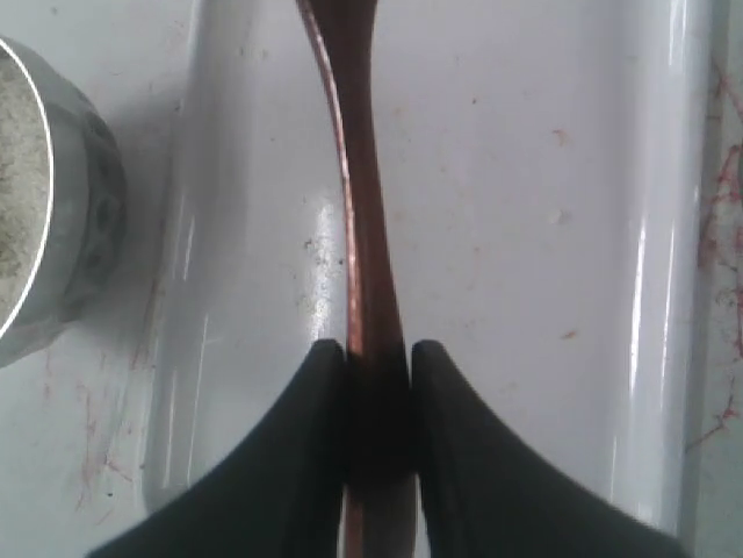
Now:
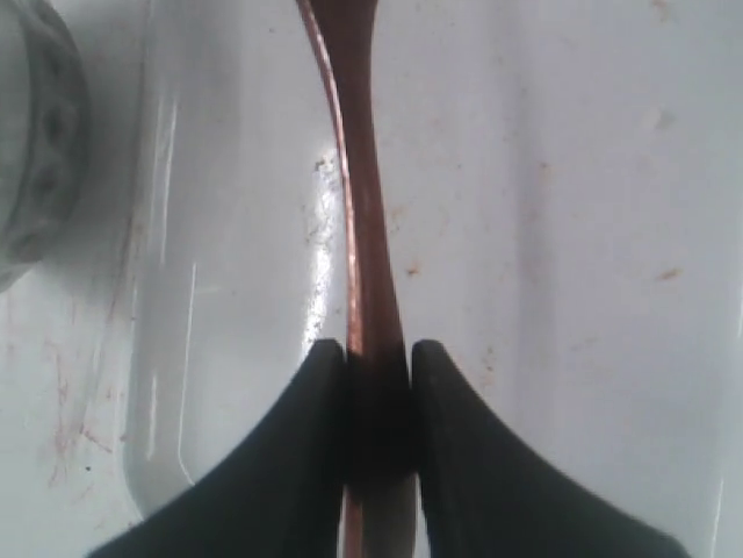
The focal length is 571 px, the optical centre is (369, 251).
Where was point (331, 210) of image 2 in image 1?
[316, 282]
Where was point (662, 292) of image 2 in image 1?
[564, 347]
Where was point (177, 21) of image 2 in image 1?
[197, 128]
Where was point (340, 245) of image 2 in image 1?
[323, 308]
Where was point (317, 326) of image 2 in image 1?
hidden
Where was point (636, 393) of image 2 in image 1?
[547, 425]
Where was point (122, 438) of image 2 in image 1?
[141, 467]
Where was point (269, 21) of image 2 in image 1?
[271, 131]
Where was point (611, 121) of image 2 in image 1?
[526, 217]
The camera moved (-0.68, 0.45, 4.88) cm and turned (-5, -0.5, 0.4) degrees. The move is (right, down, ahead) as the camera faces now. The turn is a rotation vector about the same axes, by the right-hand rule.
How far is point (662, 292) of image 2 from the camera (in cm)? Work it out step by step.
In image 1: (564, 347)
Lens distortion: small
Corrected for the turn = (564, 347) rotated by (5, 0.5, -0.4) degrees = (568, 295)
Disparity in x = 568 − 662 = -94 px
Pixels from centre = 568 − 369 = 199 px
Depth = (focal length × move right − pixels from centre × move ahead) ÷ disparity = (571 × (-0.68) − 199 × 4.88) ÷ (-94) = (-388.28 − 971.12) ÷ (-94) = -1359.4 ÷ (-94) = 14.5 cm
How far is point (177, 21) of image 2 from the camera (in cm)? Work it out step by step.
In image 1: (197, 128)
Lens distortion: small
Corrected for the turn = (197, 128) rotated by (5, 0.5, -0.4) degrees = (197, 76)
Disparity in y = 76 − 21 = 55 px
Pixels from centre = 76 − 251 = -175 px
Depth = (focal length × move down − pixels from centre × move ahead) ÷ disparity = (571 × 0.45 − (-175) × 4.88) ÷ 55 = (256.95 − (-854)) ÷ 55 = 1110.95 ÷ 55 = 20.2 cm
